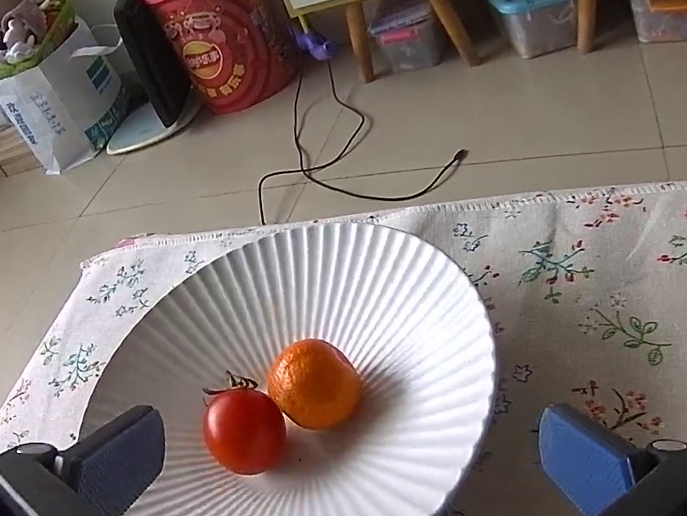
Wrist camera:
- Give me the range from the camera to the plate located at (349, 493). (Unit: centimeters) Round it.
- 24 centimeters.
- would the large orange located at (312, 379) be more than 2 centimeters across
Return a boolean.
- True
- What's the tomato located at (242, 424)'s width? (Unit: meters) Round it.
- 0.04 meters.
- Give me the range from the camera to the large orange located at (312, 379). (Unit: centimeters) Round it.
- 26 centimeters.
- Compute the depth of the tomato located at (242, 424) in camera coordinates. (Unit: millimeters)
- 264 millimeters.
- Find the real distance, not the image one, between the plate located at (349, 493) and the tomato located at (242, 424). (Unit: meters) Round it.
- 0.06 meters.
